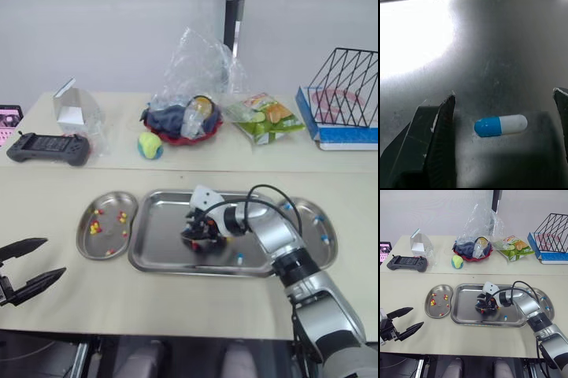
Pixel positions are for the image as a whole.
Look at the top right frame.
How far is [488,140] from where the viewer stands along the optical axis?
0.101m

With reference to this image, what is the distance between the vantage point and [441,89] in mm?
112

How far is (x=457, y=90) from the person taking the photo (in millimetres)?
112

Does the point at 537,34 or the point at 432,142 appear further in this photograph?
the point at 537,34

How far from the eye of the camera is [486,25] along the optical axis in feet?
0.421

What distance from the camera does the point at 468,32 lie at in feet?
0.415

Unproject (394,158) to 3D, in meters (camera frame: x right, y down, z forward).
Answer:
(-0.021, 0.017, 0.065)

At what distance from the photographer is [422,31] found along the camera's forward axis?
0.418ft

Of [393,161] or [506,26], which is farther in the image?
[506,26]

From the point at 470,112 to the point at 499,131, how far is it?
1.5cm

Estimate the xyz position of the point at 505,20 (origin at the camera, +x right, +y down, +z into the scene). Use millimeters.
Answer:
(17, -40, 130)

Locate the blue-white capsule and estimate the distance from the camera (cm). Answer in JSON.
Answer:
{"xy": [500, 125], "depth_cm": 10.2}

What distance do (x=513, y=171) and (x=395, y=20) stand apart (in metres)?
0.099

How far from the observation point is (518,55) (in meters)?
0.120

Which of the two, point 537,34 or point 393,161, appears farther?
point 537,34

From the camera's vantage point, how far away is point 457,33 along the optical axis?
0.126 meters

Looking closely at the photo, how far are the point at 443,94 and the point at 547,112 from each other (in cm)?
4.7

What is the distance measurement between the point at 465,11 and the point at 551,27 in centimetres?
4.8
